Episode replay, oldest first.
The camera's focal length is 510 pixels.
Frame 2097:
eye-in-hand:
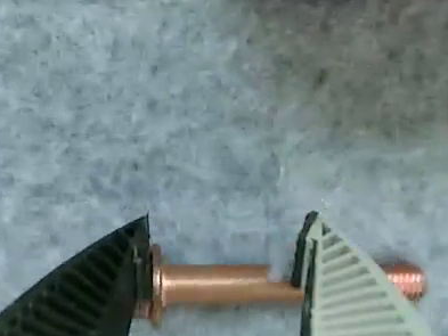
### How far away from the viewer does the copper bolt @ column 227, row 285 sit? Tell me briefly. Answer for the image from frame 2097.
About 12.9 centimeters from the camera.

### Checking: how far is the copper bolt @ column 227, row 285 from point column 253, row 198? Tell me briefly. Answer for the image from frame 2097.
Around 2.2 centimeters, point to point.

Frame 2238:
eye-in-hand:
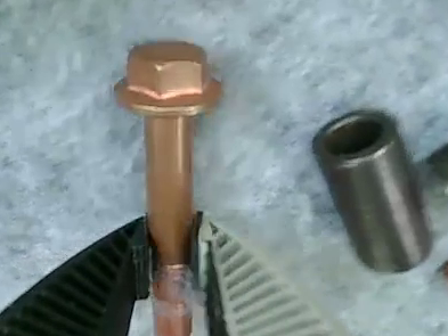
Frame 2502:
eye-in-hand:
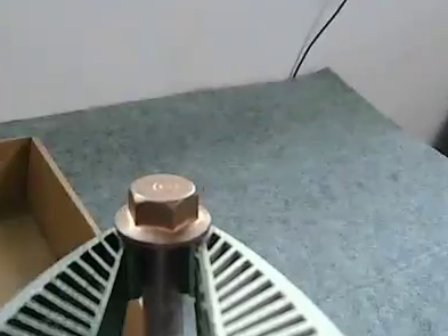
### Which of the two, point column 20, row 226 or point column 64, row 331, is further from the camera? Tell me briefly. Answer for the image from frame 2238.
Point column 20, row 226.

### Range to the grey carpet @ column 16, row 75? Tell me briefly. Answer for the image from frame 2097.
It's roughly 12.2 centimeters from the lens.

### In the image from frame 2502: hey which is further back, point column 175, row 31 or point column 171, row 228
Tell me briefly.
Point column 175, row 31.

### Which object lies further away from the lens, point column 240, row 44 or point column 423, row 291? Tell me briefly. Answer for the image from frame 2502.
Farther: point column 240, row 44

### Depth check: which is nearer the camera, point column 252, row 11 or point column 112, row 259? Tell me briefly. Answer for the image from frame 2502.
Point column 112, row 259 sits closer.

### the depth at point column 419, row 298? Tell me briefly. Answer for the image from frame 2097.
Estimated at 13.7 centimeters.

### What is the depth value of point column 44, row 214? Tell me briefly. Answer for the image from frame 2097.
About 12.8 centimeters.

